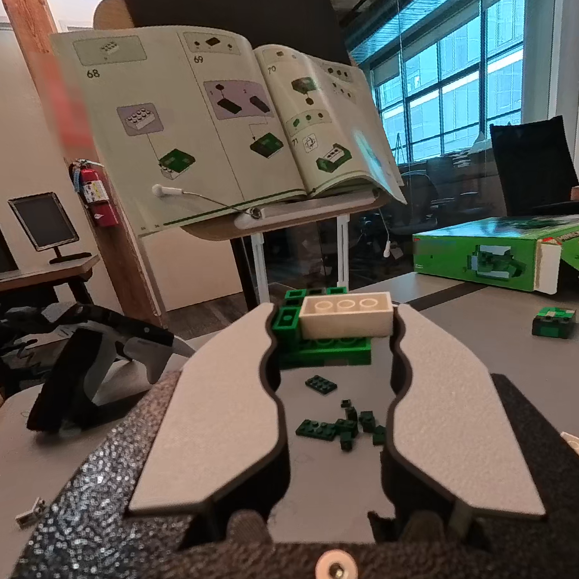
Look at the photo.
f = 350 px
Question: What distance separates the green plate near 329,350 from the camera?
Answer: approx. 4.5 inches

Question: Work out how far the grey table near 553,388 is from the white brick near 346,314.
Answer: approx. 9.6 inches

Question: Under 30 inches from the camera, point 144,45?
Answer: yes

Question: What distance separates point 322,70 from the camera?
Answer: approx. 19.0 inches

Question: Which is further off, the white brick near 346,314 or the grey table near 553,388?
Answer: the grey table

Question: Which is the far one, point 503,127 or the green box near 537,254?
Answer: point 503,127

Question: Between point 161,238 and the open instruction booklet near 223,120, which is at greater depth?
Answer: point 161,238

